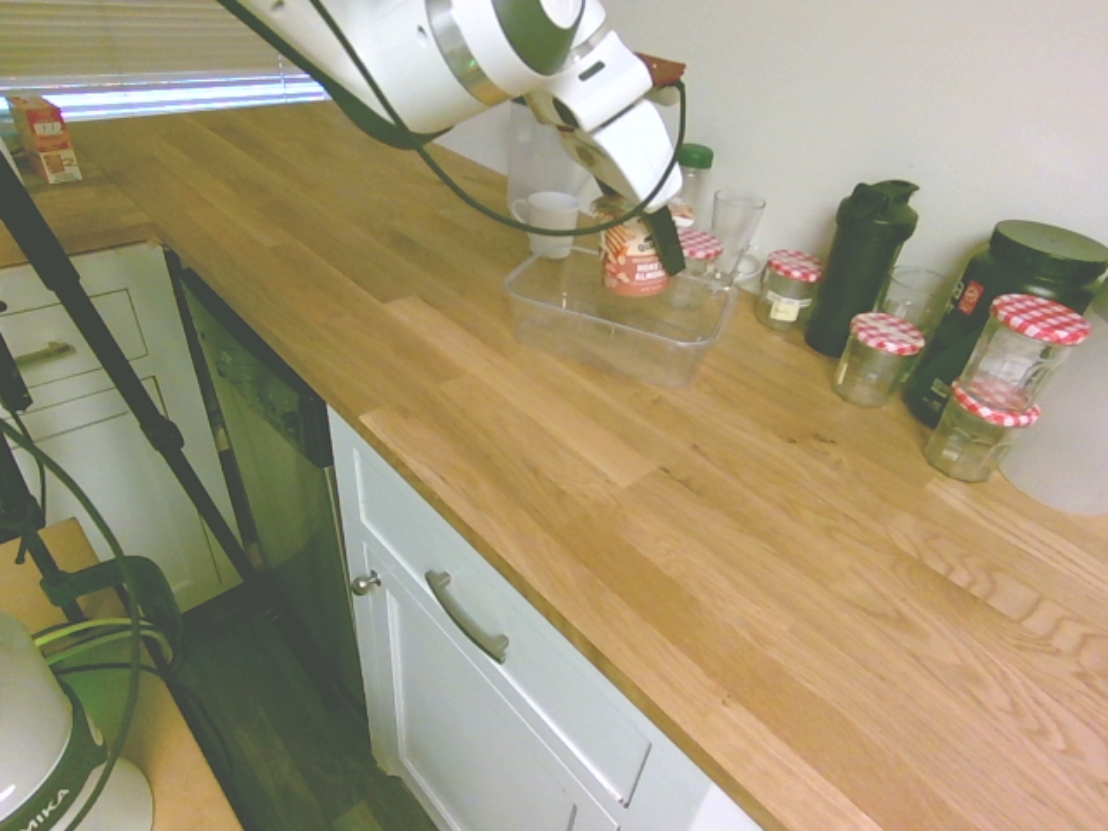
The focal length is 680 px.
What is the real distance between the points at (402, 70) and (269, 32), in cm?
8.4
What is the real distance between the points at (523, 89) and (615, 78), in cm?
8.1
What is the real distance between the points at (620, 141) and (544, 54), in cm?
10.1
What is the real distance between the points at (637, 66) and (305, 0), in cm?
23.3
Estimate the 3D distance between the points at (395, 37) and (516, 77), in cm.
8.4
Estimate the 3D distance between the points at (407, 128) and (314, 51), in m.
0.081
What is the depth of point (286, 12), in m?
0.398
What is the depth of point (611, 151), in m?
0.520
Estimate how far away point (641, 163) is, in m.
0.526
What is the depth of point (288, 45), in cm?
42.2
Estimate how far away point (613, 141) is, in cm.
51.7
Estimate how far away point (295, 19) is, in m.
0.404
